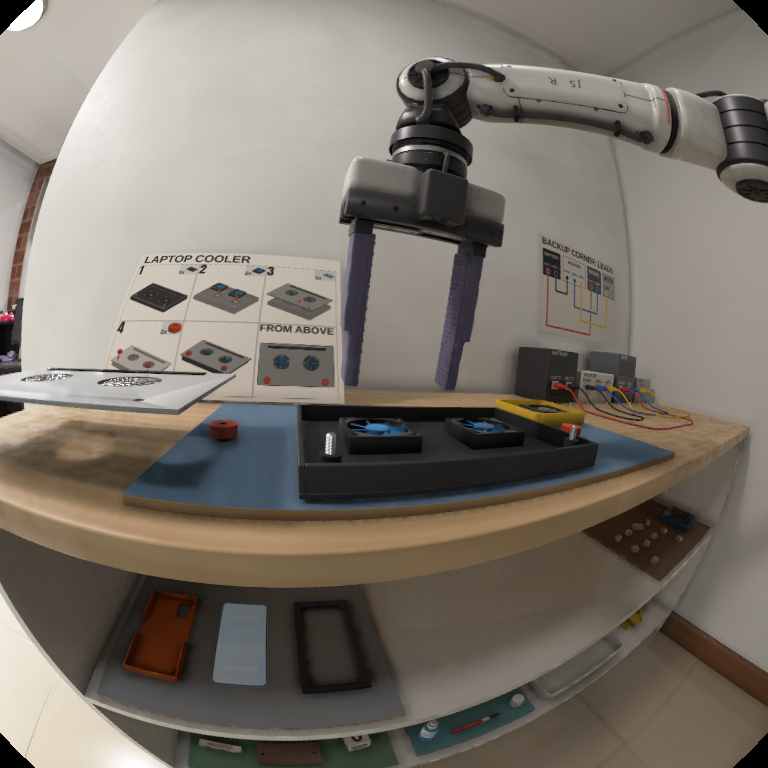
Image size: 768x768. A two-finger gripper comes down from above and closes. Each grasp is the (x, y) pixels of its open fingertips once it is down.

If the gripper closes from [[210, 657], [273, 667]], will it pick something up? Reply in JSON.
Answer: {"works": true}

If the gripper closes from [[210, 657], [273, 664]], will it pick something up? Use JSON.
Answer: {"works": true}

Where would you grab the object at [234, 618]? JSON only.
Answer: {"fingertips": [[211, 653], [272, 656]]}

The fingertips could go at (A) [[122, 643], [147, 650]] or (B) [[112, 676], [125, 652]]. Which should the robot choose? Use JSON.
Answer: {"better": "A", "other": "slips"}

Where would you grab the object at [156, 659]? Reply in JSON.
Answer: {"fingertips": [[127, 684], [140, 659]]}

